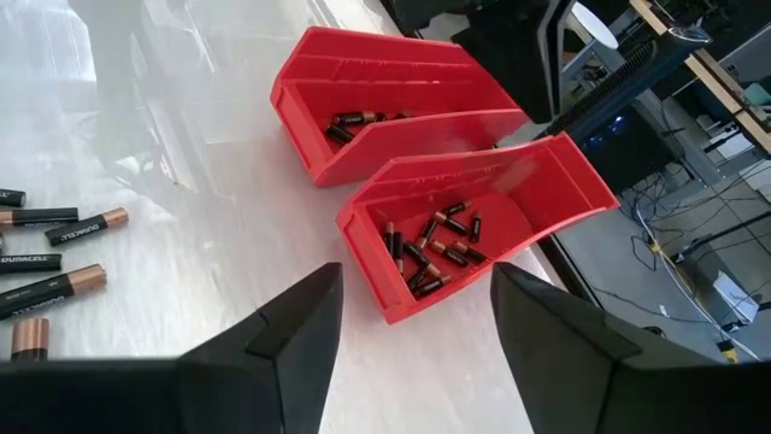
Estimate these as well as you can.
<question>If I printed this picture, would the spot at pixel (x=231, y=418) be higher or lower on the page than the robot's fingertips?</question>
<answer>lower</answer>
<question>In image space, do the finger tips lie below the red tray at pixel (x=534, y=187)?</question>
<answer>yes</answer>
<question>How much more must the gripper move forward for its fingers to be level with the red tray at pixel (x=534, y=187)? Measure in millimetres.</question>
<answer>366</answer>
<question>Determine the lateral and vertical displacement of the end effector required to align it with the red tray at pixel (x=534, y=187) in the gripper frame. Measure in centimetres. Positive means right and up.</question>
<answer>[+17.5, -8.2]</answer>
